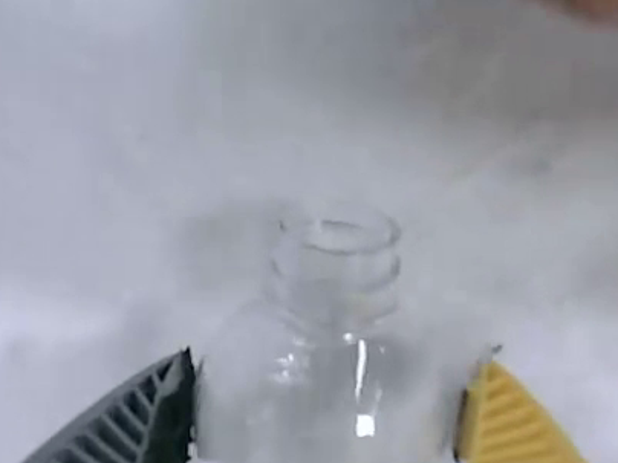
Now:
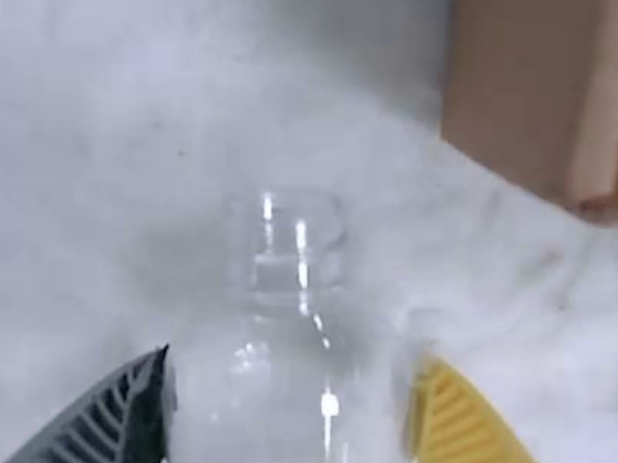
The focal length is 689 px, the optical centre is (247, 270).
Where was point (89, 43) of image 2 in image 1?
out of view
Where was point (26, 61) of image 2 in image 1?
out of view
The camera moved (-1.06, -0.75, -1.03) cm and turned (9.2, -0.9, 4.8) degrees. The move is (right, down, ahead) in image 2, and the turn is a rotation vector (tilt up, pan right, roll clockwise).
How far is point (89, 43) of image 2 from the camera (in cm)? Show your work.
Same point in image 1: out of view, so can't triangulate
Depth ~ 12.0 cm
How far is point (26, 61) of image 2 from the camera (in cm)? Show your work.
Same point in image 1: out of view, so can't triangulate
Depth ~ 12.1 cm
